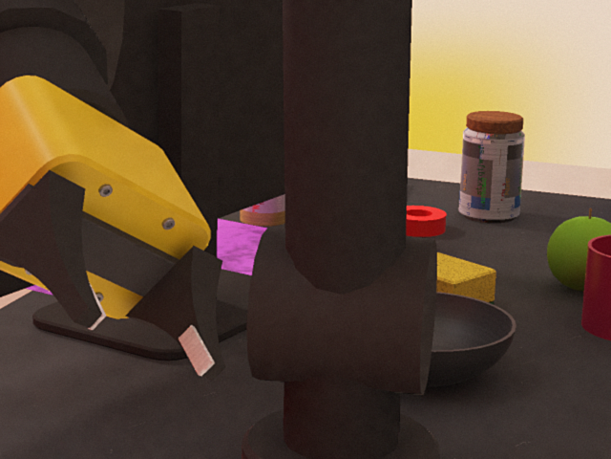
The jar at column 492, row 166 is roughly 7 cm across.
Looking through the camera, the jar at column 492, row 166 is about 162 cm away.
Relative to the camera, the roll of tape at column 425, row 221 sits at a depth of 158 cm.
